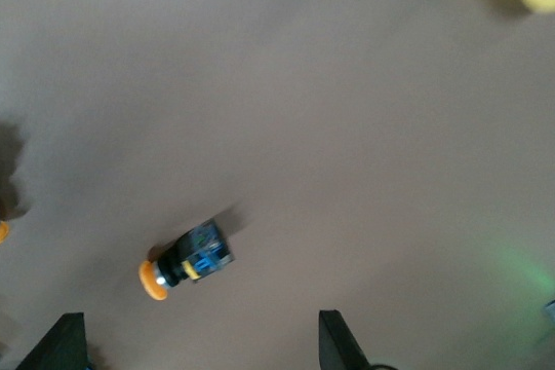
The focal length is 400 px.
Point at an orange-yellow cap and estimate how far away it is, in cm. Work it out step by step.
Location: (155, 290)
Edges: (141, 264), (161, 300)
Span in the image = sqrt((161 - 141)^2 + (300 - 264)^2) = 41 px
Physical span ≈ 3.7 cm
Depth = focal length * physical span / span in the image = 400 * 3.7 / 41 = 36.1 cm
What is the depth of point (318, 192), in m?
0.38
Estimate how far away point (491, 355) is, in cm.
56.1
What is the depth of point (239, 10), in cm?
29.0
